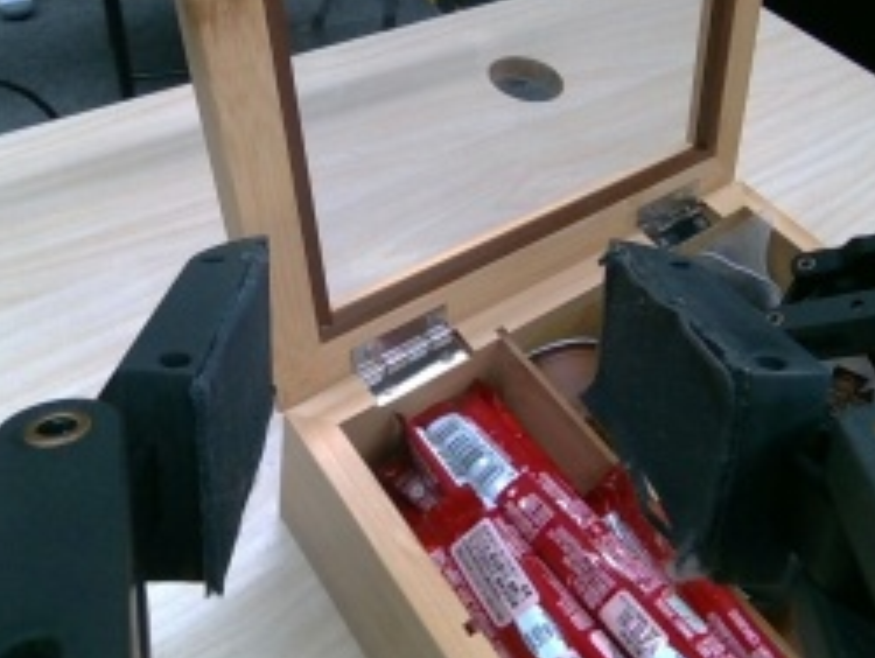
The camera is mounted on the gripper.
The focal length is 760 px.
<question>Ranking the objects by how close they appear to the image's bottom edge, closest first, does the lid rank above the hinge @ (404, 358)?
[A] no
[B] yes</question>
<answer>A</answer>
<question>If detections are sorted by top-left-origin y in ascending order, which comes first, the lid or the hinge?
[A] the lid
[B] the hinge</question>
<answer>A</answer>
